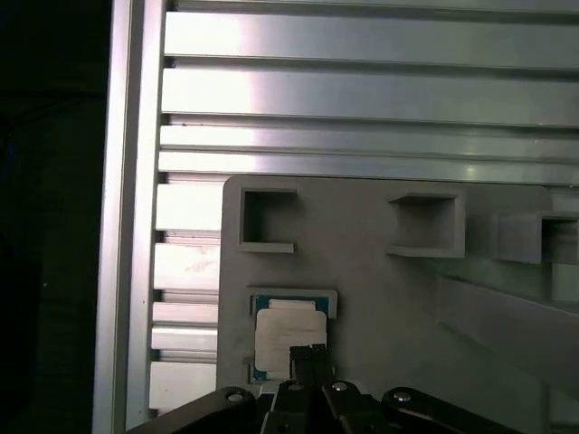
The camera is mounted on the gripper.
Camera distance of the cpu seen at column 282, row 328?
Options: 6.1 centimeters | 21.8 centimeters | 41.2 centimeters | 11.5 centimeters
21.8 centimeters

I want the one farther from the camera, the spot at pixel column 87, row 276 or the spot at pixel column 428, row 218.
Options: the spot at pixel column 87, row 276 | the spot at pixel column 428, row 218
the spot at pixel column 87, row 276

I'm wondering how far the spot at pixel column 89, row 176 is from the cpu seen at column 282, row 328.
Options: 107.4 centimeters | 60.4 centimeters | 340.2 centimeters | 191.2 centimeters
107.4 centimeters

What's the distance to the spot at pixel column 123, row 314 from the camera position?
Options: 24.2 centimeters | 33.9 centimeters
24.2 centimeters

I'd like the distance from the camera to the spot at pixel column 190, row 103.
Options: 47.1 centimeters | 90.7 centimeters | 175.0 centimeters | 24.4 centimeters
24.4 centimeters

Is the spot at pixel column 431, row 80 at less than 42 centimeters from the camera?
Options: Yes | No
Yes

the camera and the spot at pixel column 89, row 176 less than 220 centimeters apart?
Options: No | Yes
Yes

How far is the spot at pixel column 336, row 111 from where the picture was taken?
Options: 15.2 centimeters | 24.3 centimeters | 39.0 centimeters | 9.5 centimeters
24.3 centimeters

